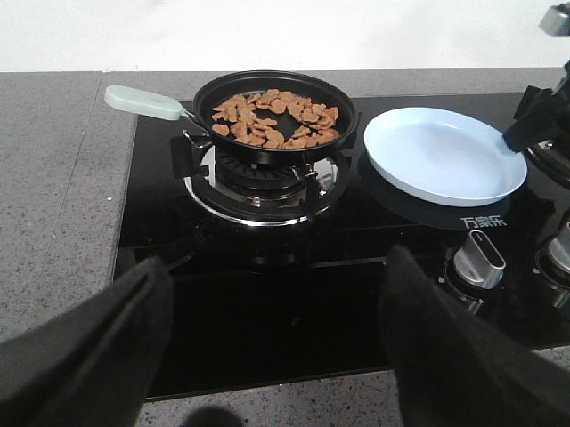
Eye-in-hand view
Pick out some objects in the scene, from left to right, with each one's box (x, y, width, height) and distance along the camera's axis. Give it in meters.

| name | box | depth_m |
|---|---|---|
| black frying pan | [105, 71, 253, 96] | 0.365 |
| black gas stove | [116, 93, 454, 306] | 0.379 |
| brown food piece | [212, 124, 18, 12] | 0.432 |
| brown food piece | [230, 121, 18, 20] | 0.428 |
| brown food piece | [238, 106, 18, 19] | 0.447 |
| brown food piece | [248, 134, 18, 12] | 0.421 |
| brown food piece | [265, 129, 20, 15] | 0.427 |
| brown food piece | [269, 98, 18, 16] | 0.473 |
| brown food piece | [287, 102, 18, 20] | 0.470 |
| brown food piece | [291, 125, 20, 13] | 0.436 |
| brown food piece | [301, 107, 19, 16] | 0.456 |
| brown food piece | [313, 128, 26, 16] | 0.434 |
| brown food piece | [323, 107, 15, 17] | 0.469 |

